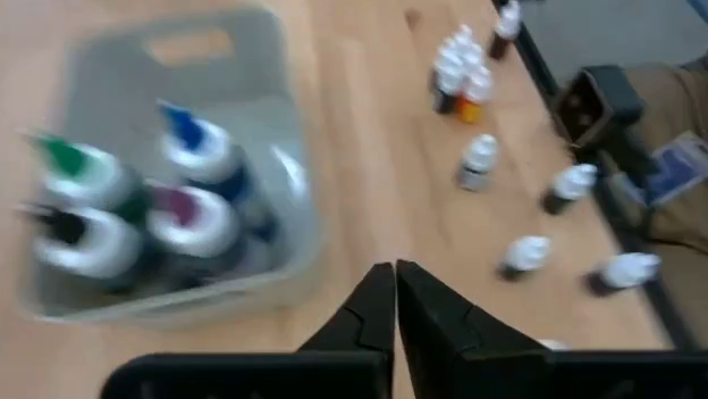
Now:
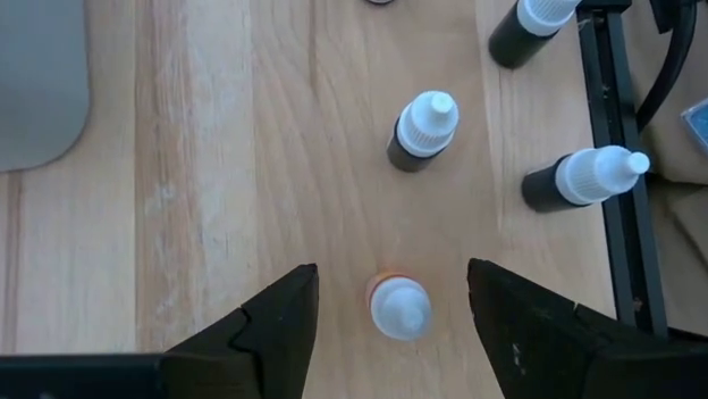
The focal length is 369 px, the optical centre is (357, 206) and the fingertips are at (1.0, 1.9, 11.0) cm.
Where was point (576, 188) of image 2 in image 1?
[617, 278]
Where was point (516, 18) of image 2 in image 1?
[553, 193]
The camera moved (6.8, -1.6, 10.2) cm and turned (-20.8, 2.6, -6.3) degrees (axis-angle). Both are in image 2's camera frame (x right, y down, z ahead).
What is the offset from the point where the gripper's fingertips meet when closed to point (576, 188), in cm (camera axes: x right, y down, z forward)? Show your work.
Match in image 1: (617, 278)
Lens distortion: small, but the shift is too small to rely on once the turn is undone
Depth by eye ~ 11.3 cm
Right of the camera = (x - centre x) * depth / focal length = (576 - 357) * 11.3 / 369 = 6.7 cm
Down from the camera = (y - centre y) * depth / focal length = (188 - 206) * 11.3 / 369 = -0.6 cm
Offset = (right, down, depth) - fingertips = (6.7, -0.6, 11.3) - (1.0, 1.9, 11.0) = (5.7, -2.5, 0.3) cm
Is that point where the fingertips would close? no
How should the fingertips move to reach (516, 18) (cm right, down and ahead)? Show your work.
Match in image 1: (553, 193)
Lens distortion: small
Corrected for the turn = (553, 193) rotated by (20.8, -2.6, 6.3) degrees = (553, 76)
Shift in y = 76 - 18 = 58 px
Pixels from centre = 76 - 206 = -130 px
Depth = (focal length * move down - pixels from centre * move ahead) / shift = (369 * (-1.6) - (-130) * 10.2) / 58 = (-590.4 - (-1326)) / 58 = 735.6 / 58 = 12.7 cm
Right of the camera = (x - centre x) * depth / focal length = (516 - 357) * 12.7 / 369 = 5.5 cm
Down from the camera = (y - centre y) * depth / focal length = (18 - 206) * 12.7 / 369 = -6.5 cm
Offset = (right, down, depth) - fingertips = (5.5, -6.5, 12.7) - (1.0, 1.9, 11.0) = (4.5, -8.4, 1.7) cm
Is that point where the fingertips would close? no
